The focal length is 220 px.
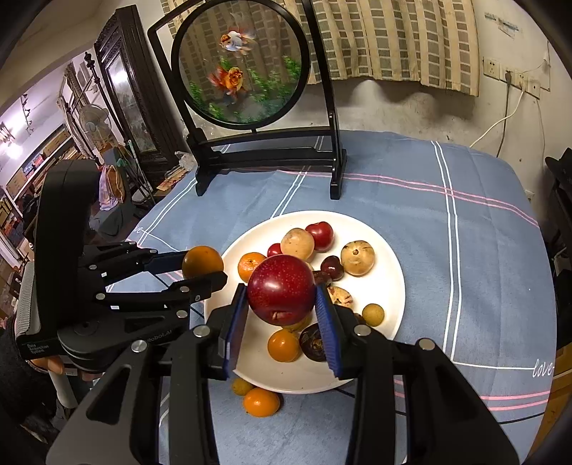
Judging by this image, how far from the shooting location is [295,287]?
0.106 m

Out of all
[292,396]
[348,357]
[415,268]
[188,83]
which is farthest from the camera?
[188,83]

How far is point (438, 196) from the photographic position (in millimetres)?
313

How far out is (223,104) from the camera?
0.395 m

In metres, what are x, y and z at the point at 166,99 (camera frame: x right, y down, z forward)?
(-0.844, -0.969, 1.205)

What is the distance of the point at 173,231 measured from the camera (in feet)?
1.466

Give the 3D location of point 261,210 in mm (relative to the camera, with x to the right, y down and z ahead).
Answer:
(-41, -45, 419)

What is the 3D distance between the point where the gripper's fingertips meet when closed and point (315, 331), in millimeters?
117

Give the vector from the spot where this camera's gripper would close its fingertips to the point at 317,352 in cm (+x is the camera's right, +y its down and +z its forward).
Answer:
(3.5, 8.9, 7.7)

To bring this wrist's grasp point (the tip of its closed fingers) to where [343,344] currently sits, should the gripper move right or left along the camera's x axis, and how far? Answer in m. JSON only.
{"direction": "right", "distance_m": 0.020}

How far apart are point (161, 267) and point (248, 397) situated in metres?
0.163

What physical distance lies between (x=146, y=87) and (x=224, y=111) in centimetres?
123.6

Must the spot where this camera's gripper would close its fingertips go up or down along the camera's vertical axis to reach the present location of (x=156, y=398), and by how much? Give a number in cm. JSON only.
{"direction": "down", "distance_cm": 1.9}

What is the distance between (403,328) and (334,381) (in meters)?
0.104

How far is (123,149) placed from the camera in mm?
1534

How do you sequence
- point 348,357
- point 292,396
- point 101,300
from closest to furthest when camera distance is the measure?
1. point 348,357
2. point 101,300
3. point 292,396

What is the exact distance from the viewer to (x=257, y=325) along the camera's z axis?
0.872 ft

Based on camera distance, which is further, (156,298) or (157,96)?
(157,96)

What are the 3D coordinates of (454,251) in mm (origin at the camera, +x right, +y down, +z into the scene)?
(246, 26, 245)

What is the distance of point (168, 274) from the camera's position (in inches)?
14.38

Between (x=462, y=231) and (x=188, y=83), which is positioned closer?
(x=462, y=231)

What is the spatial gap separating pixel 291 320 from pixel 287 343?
0.126 m

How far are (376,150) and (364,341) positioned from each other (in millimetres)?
483

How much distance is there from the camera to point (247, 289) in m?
0.113

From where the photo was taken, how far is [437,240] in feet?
0.877
